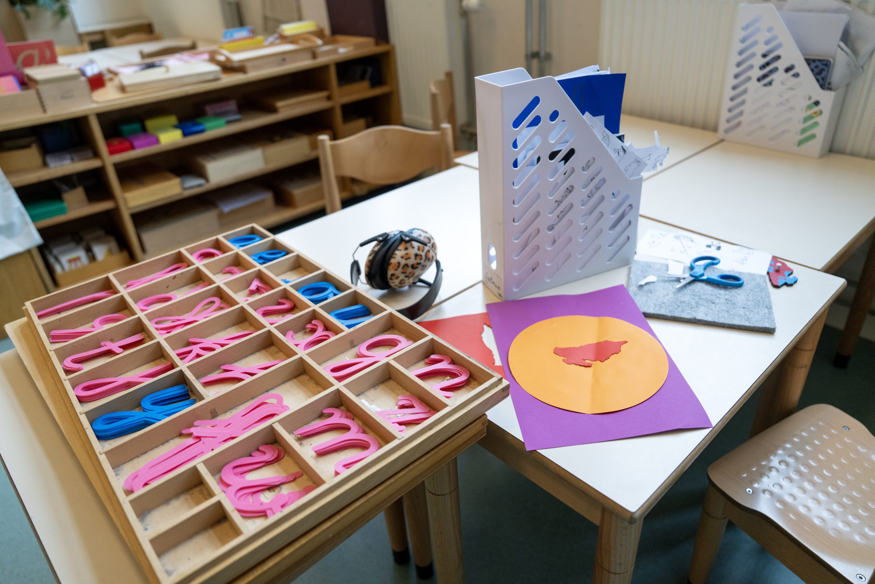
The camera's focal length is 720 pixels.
In camera coordinates, the white magazine file holder near (547,189) has a depth of one hundred four centimetres.
Side to side, the width of the white magazine file holder near (547,189) is about twenty-four centimetres.
Of the folded paper near (588,382) and the grey felt mat, the more distant from the viewpoint is the grey felt mat.
By real-world size, the winner out of the grey felt mat and the purple construction paper near (590,425) is the purple construction paper.
The physical length of the folded paper near (588,382) comes to roughly twenty-one centimetres.
